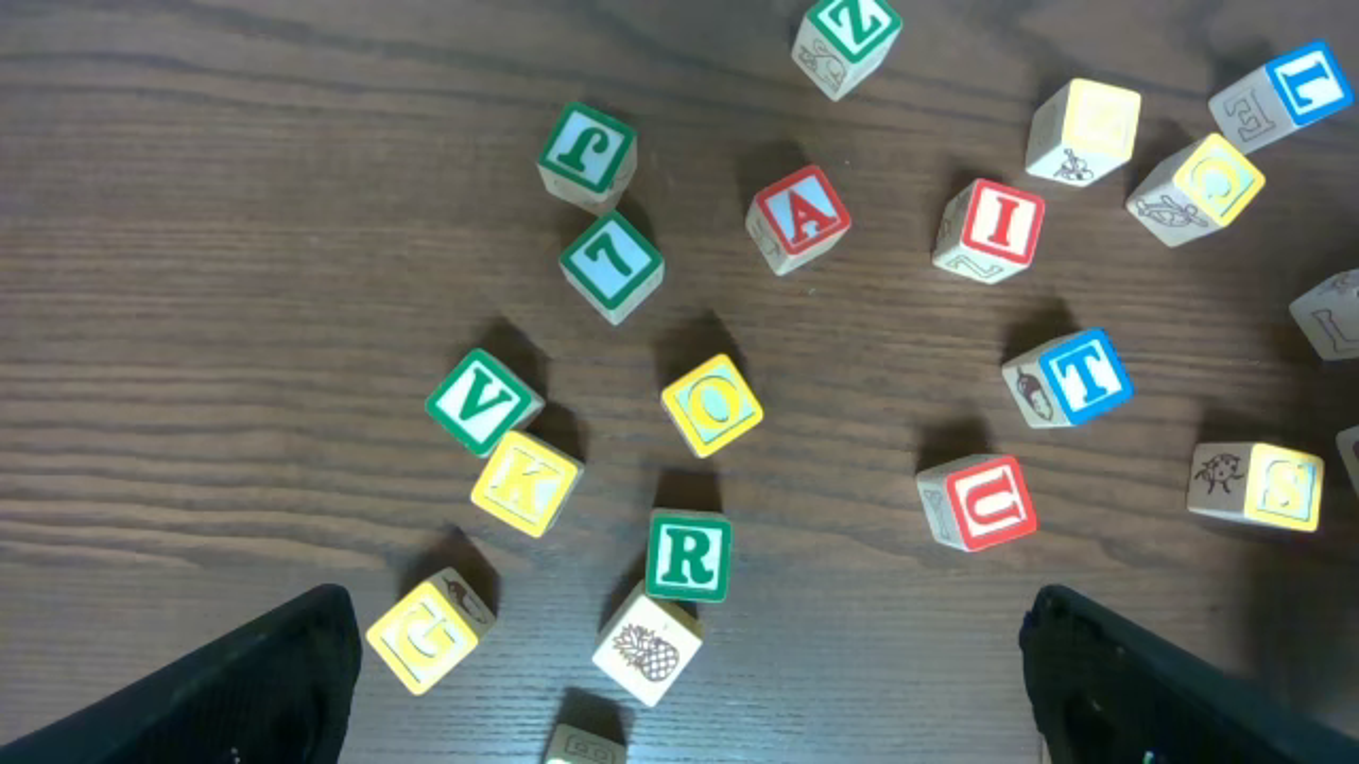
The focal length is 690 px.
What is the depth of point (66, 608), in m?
0.27
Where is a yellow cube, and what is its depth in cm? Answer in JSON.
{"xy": [710, 402], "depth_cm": 25.9}
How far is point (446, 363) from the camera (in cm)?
28.5
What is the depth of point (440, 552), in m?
0.28
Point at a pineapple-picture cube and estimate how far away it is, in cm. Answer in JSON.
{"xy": [648, 646], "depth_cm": 24.9}
